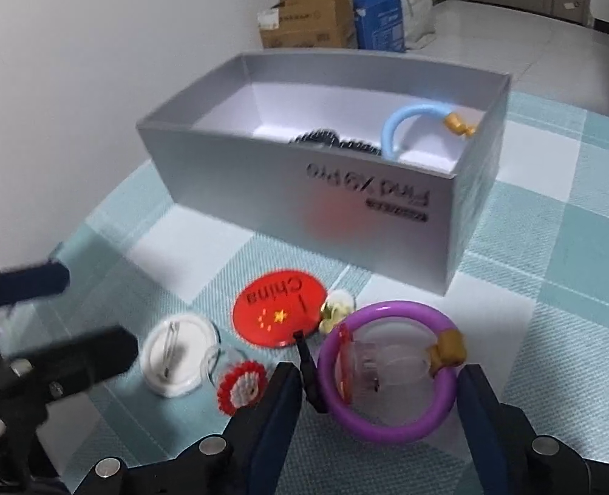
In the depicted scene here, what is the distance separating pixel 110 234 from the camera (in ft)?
0.768

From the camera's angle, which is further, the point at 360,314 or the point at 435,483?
the point at 360,314

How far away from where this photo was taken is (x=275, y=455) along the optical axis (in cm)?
8.1

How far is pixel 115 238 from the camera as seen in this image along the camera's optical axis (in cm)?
23.0

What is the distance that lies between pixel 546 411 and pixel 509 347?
0.029m

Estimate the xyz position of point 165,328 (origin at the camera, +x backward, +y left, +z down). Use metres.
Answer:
(-0.167, 0.067, 0.036)

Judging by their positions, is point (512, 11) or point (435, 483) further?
point (512, 11)

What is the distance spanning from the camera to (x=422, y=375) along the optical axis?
0.118 meters

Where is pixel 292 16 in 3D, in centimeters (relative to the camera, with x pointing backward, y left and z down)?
(-94.8, 6.6, -67.2)

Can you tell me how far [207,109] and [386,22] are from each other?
3.892ft

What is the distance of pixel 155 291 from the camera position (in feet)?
0.617

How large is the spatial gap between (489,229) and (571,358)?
7.4cm

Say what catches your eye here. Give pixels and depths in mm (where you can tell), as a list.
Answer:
- silver cardboard box (311, 194): 146 mm
- light-blue bangle (402, 127)
- purple plastic bangle (393, 373)

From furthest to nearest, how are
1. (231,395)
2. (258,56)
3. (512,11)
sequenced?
(512,11), (258,56), (231,395)

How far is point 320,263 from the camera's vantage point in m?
0.173

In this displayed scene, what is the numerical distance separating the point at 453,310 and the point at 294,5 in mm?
1066

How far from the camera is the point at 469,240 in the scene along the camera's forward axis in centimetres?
15.7

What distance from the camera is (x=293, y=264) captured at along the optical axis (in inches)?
6.96
